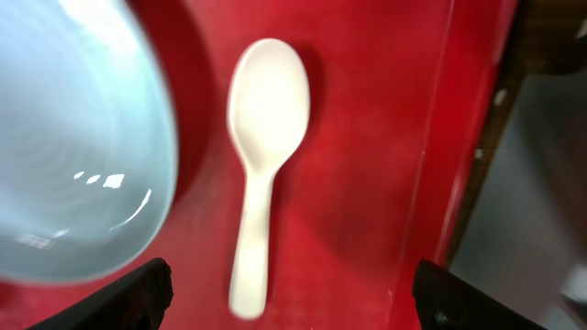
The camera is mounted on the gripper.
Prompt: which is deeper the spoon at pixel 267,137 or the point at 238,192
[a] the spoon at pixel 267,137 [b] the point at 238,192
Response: [b] the point at 238,192

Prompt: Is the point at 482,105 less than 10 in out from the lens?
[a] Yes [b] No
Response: [a] Yes

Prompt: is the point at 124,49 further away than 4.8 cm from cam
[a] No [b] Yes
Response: [b] Yes

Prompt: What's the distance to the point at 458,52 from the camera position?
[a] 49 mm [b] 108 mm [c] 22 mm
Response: [b] 108 mm

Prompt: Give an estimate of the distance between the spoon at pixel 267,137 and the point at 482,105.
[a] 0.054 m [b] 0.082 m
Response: [b] 0.082 m

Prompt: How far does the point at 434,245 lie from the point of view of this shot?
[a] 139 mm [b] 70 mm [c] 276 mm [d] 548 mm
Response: [a] 139 mm

